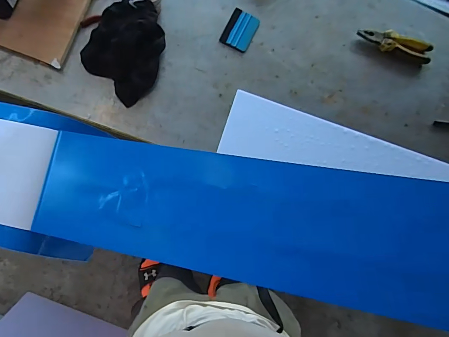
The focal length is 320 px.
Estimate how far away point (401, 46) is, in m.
0.790
